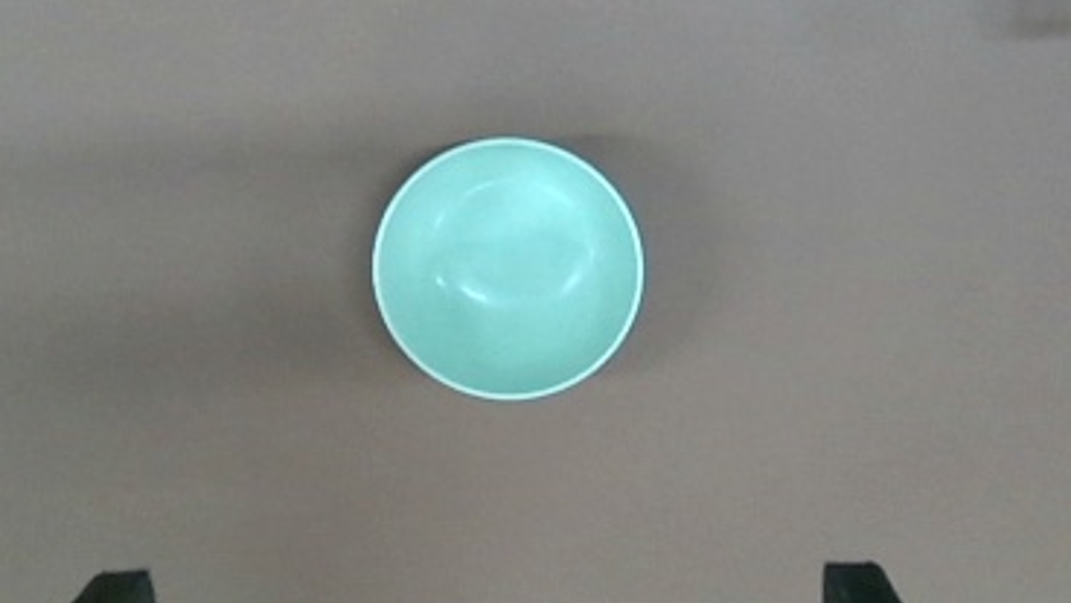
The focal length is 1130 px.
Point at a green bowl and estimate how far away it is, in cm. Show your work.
Pixel: (510, 251)
Edges: (373, 270), (641, 270)
Apparent size = 641 - 373 = 268 px
Real size ≈ 13.6 cm
Distance from the camera = focal length · real size / apparent size = 1130 · 13.6 / 268 = 57.3 cm
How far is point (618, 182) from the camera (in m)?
0.602
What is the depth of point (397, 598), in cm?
64.5
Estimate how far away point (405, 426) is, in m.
0.627
